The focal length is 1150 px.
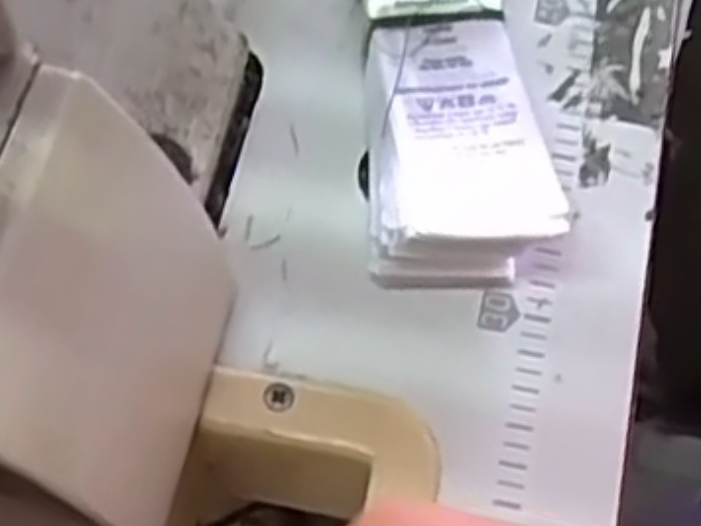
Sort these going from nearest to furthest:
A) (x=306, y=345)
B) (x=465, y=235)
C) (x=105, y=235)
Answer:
1. (x=105, y=235)
2. (x=465, y=235)
3. (x=306, y=345)

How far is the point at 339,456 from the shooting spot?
288 mm

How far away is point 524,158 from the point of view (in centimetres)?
29.2

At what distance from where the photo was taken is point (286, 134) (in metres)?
0.325

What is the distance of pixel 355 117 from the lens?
0.330 meters

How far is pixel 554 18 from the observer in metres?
0.342

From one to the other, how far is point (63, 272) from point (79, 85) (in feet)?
0.117

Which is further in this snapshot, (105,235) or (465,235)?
(465,235)

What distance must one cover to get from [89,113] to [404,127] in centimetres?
9.8

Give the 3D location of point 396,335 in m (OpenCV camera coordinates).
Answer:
(0.012, 0.019, 0.301)

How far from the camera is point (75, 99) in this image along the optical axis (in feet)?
0.715

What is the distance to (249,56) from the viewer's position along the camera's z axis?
33.5cm

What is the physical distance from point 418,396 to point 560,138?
86 millimetres

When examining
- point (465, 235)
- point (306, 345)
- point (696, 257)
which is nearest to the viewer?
point (465, 235)

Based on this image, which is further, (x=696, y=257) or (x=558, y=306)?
(x=696, y=257)

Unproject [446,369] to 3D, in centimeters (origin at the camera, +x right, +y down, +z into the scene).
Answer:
(2.5, 2.7, 29.5)

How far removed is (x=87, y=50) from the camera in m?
0.251

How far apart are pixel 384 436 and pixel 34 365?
107 mm

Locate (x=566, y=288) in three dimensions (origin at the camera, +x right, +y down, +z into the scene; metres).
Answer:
(0.057, 0.007, 0.302)

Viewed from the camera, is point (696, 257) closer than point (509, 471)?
No

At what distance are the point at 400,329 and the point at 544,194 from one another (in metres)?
0.053

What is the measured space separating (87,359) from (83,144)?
4.0cm

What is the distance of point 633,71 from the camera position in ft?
1.094
